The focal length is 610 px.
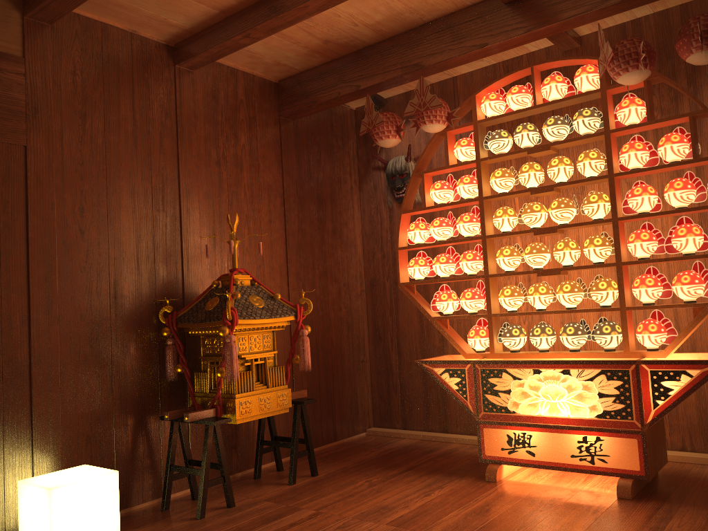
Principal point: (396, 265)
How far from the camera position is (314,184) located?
439cm

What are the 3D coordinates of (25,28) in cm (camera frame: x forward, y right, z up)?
(288, -175, 112)

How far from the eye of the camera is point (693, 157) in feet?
9.24

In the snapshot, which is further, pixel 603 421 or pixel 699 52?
pixel 603 421

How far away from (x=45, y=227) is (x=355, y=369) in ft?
7.75

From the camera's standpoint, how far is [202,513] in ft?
9.45

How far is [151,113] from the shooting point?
3.38m

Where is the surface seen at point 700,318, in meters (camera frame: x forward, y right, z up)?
(2.78, 1.38, -0.24)

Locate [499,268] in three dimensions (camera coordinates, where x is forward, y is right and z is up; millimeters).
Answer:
(4076, 685, -21)

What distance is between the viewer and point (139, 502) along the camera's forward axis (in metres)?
3.12

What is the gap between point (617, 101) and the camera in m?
3.64

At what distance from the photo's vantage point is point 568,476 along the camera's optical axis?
3181 millimetres

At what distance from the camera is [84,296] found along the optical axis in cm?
300

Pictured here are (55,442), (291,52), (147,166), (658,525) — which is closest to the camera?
(658,525)

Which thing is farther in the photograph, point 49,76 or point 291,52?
point 291,52

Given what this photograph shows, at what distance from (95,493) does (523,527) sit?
1.77 m

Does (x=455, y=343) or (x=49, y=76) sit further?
(x=455, y=343)

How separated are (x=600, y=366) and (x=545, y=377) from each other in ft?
0.94

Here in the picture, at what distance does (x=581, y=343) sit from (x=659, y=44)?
5.90 ft

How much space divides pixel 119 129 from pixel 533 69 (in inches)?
87.6

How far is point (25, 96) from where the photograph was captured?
2.85m

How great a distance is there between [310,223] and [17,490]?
7.65 ft

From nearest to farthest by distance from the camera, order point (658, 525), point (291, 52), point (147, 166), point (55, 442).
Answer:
point (658, 525) < point (55, 442) < point (147, 166) < point (291, 52)
